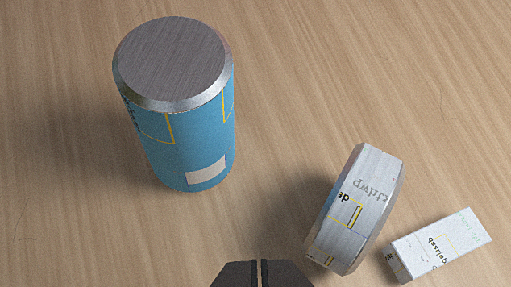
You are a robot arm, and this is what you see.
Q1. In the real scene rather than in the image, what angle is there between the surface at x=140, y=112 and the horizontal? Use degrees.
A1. 90

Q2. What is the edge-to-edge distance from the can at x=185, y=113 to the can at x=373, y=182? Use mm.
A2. 76

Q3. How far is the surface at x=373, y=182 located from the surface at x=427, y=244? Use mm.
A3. 83

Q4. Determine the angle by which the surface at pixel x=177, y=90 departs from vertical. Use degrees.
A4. 90

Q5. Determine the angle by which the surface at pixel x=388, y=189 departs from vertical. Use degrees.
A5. 87

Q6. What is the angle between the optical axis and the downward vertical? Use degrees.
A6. 28

